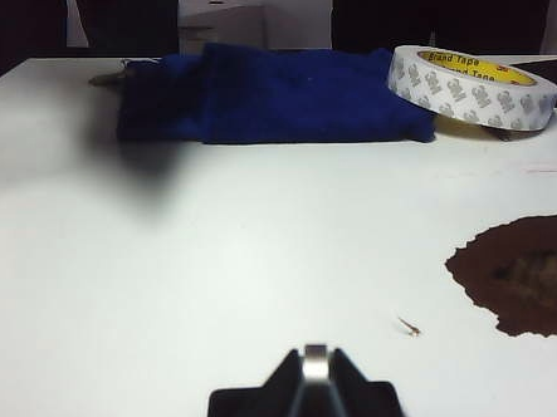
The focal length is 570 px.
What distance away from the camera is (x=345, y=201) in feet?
0.94

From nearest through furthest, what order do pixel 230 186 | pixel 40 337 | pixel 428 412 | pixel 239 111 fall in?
pixel 428 412
pixel 40 337
pixel 230 186
pixel 239 111

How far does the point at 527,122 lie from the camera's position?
14.39 inches

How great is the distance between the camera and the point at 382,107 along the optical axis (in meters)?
0.37

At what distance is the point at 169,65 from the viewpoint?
479mm

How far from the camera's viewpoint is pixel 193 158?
32.3cm

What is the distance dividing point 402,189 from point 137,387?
0.17 meters

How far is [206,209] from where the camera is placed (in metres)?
0.27

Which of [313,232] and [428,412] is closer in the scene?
[428,412]

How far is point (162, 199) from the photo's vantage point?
28.2 cm

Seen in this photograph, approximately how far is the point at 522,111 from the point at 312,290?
21.7cm

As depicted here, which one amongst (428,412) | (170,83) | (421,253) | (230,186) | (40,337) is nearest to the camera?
(428,412)

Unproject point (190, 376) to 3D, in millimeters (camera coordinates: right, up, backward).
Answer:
(-28, -54, -185)

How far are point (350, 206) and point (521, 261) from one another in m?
0.08

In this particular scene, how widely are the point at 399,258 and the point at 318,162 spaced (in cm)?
9.5

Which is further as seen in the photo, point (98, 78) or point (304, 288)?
point (98, 78)

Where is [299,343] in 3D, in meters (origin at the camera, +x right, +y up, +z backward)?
(0.008, -0.047, -0.199)

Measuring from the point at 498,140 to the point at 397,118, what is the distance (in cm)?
6.7

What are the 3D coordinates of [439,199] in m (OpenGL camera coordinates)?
(0.083, 0.005, -0.293)

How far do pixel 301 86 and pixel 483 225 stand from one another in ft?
0.59

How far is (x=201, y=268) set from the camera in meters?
0.23

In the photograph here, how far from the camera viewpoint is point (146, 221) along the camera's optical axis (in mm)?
263
